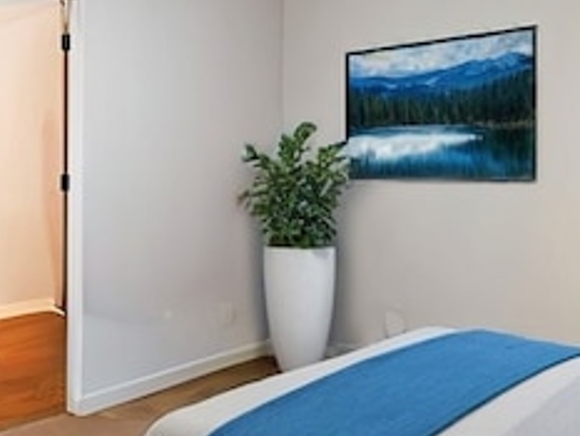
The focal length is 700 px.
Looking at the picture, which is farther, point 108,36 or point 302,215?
point 302,215

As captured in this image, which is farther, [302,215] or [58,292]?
[58,292]

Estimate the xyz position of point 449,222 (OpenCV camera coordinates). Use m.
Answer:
(0.84, 0.01, 4.32)

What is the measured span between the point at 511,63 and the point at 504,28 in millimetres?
195

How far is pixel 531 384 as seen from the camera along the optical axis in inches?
89.0

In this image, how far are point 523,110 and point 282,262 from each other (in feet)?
5.01

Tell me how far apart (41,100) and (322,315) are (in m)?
2.64

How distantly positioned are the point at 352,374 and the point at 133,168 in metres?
2.04

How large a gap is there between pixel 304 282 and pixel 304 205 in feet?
1.49

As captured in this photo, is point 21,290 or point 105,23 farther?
point 21,290

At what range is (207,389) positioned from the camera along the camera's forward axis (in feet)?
13.6

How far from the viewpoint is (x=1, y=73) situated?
17.1ft

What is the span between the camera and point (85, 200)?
3515mm

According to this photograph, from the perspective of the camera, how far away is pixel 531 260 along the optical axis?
408 cm

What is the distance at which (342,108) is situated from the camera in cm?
463

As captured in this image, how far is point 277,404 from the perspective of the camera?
191 centimetres

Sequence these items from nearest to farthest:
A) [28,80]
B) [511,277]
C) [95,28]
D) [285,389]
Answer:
[285,389], [95,28], [511,277], [28,80]

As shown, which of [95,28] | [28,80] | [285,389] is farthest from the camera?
[28,80]

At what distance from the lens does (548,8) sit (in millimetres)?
3949

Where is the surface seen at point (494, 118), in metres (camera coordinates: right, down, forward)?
(1.04, -0.55, 4.13)

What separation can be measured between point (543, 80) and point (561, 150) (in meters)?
0.37

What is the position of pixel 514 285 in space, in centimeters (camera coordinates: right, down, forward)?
(112, 34, 414)

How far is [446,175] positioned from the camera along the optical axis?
430cm
